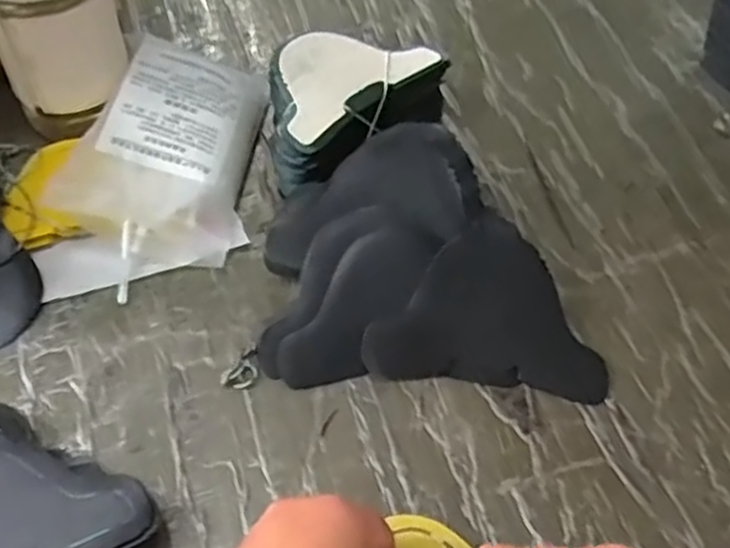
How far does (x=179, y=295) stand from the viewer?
0.446 meters

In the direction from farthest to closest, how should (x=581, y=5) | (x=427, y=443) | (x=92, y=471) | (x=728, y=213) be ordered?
(x=581, y=5), (x=728, y=213), (x=427, y=443), (x=92, y=471)

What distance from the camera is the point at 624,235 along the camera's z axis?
19.20 inches

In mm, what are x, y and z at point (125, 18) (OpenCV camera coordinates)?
(-198, -212, 599)

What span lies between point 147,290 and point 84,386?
7.1 centimetres

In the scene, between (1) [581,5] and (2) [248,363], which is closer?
(2) [248,363]

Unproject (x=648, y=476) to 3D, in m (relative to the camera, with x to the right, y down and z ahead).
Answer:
(0.148, 0.107, 0.393)

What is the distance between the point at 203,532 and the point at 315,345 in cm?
11.6

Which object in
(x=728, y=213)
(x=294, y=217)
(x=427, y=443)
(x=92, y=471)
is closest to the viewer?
(x=92, y=471)

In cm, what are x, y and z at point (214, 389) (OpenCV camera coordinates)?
(-8.5, 6.5, 41.0)

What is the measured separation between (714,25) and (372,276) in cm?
33.9

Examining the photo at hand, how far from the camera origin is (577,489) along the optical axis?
1.270ft

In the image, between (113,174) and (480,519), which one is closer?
(480,519)

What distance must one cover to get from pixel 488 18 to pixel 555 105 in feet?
0.362

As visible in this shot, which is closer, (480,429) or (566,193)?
(480,429)

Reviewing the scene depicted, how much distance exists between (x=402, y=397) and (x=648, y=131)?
28.3 cm

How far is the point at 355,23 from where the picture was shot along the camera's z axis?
0.608 metres

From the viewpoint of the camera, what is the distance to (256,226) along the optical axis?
1.573 ft

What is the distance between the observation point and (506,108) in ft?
1.823

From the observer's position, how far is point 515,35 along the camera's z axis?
60.4cm

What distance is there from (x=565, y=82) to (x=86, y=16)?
35.0 cm

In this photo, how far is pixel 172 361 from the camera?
1.376ft

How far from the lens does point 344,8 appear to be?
61.7cm
